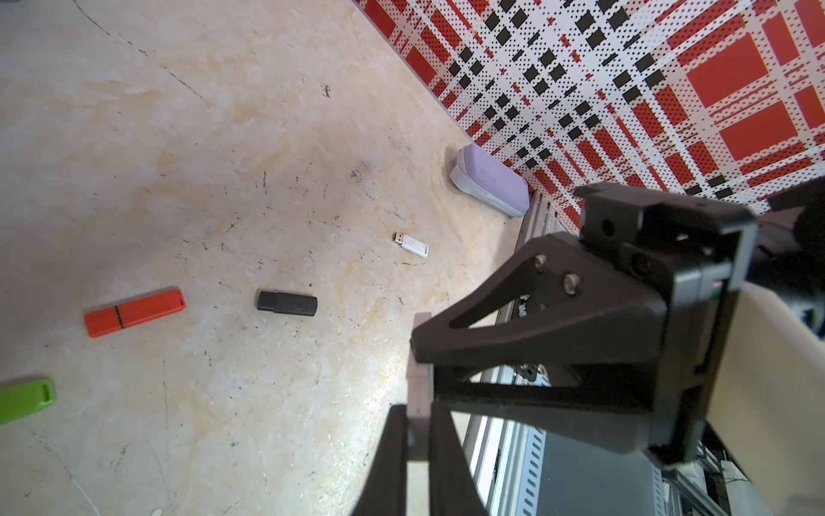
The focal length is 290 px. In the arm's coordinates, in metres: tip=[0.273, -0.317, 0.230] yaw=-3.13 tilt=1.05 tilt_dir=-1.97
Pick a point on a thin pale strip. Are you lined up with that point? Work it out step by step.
Thin pale strip: pixel (420, 392)
Spot straight below the gripper: (277, 411)
Error right in the image ≈ -0.001 m
Error up in the image ≈ 0.008 m
Image right, in the arm's axes = (cos(yaw), sin(yaw)) = (cos(-3.13), sin(-3.13)) = (-1.000, -0.012)
Image up, in the arm's axes = (-sin(yaw), cos(yaw)) = (0.012, -1.000)
Move = error right × image right + error up × image up = -0.001 × (-1.000, -0.012) + 0.008 × (0.012, -1.000) = (0.001, -0.008) m
Goal = tip + move = (0.273, -0.317) + (0.001, -0.008) = (0.274, -0.325) m
Length of the move = √(0.001² + (-0.008)²) = 0.008 m
Lined up (within 0.02 m)? 0.008 < 0.02, so yes
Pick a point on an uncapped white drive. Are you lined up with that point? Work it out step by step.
Uncapped white drive: pixel (411, 244)
Spot straight below the gripper: (277, 411)
Error right in the image ≈ 0.135 m
Error up in the image ≈ 0.193 m
Image right, in the arm's axes = (cos(yaw), sin(yaw)) = (cos(-3.13), sin(-3.13)) = (-1.000, -0.012)
Image up, in the arm's axes = (-sin(yaw), cos(yaw)) = (0.012, -1.000)
Move = error right × image right + error up × image up = 0.135 × (-1.000, -0.012) + 0.193 × (0.012, -1.000) = (-0.133, -0.195) m
Goal = tip + move = (0.273, -0.317) + (-0.133, -0.195) = (0.140, -0.512) m
Length of the move = √((-0.133)² + (-0.195)²) = 0.236 m
Lined up (within 0.02 m)? 0.236 ≥ 0.02, so no
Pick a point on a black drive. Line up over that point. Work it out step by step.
Black drive: pixel (288, 304)
Spot straight below the gripper: (277, 411)
Error right in the image ≈ -0.009 m (measured parallel to the ground, though from here the point appears right of the landing spot)
Error up in the image ≈ 0.089 m
Image right, in the arm's axes = (cos(yaw), sin(yaw)) = (cos(-3.13), sin(-3.13)) = (-1.000, -0.012)
Image up, in the arm's axes = (-sin(yaw), cos(yaw)) = (0.012, -1.000)
Move = error right × image right + error up × image up = -0.009 × (-1.000, -0.012) + 0.089 × (0.012, -1.000) = (0.010, -0.089) m
Goal = tip + move = (0.273, -0.317) + (0.010, -0.089) = (0.283, -0.406) m
Length of the move = √(0.010² + (-0.089)²) = 0.090 m
Lined up before moving (within 0.02 m)? 0.090 ≥ 0.02, so no
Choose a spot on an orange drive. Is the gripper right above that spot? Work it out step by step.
Orange drive: pixel (134, 312)
Spot straight below the gripper: (277, 411)
Error right in the image ≈ -0.116 m
Error up in the image ≈ 0.064 m
Image right, in the arm's axes = (cos(yaw), sin(yaw)) = (cos(-3.13), sin(-3.13)) = (-1.000, -0.012)
Image up, in the arm's axes = (-sin(yaw), cos(yaw)) = (0.012, -1.000)
Move = error right × image right + error up × image up = -0.116 × (-1.000, -0.012) + 0.064 × (0.012, -1.000) = (0.117, -0.063) m
Goal = tip + move = (0.273, -0.317) + (0.117, -0.063) = (0.390, -0.380) m
Length of the move = √(0.117² + (-0.063)²) = 0.133 m
Lined up (within 0.02 m)? 0.133 ≥ 0.02, so no
